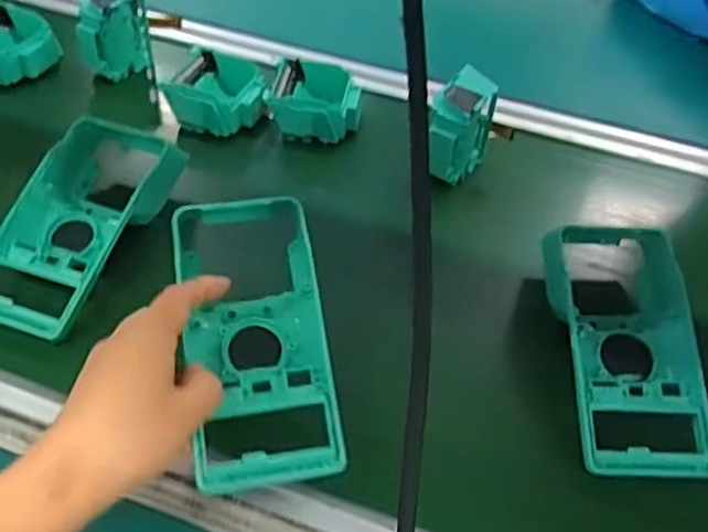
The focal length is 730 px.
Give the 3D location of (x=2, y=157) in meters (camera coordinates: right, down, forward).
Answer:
(-0.325, -0.101, 0.676)

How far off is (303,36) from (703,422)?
0.601 meters

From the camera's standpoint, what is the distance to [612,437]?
47.0 cm

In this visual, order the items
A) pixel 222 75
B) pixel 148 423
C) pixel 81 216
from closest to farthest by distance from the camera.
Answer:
pixel 148 423
pixel 81 216
pixel 222 75

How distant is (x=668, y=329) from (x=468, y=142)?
217 mm

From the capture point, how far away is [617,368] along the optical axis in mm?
476

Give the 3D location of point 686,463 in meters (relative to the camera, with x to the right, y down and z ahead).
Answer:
(0.202, 0.120, 0.443)

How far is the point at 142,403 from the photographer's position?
35.0 cm

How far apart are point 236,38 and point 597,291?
0.425 m

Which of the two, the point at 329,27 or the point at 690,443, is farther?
the point at 329,27

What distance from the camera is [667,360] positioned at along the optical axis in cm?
48.4

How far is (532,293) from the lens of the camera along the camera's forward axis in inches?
20.76

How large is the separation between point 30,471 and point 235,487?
0.111 m

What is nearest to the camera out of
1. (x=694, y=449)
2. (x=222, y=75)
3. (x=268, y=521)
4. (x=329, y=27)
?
(x=268, y=521)

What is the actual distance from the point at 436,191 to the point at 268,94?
16.8 centimetres

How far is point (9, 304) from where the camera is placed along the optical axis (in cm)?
48.9

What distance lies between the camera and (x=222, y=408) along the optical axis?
402 mm

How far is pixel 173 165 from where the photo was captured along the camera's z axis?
0.554 meters

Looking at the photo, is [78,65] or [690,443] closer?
[690,443]

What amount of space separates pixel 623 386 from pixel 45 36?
1.970 feet

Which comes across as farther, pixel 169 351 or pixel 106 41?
pixel 106 41

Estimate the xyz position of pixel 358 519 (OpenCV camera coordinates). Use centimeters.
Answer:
(0.3, 14.1, 40.7)

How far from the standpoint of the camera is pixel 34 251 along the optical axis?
0.519m
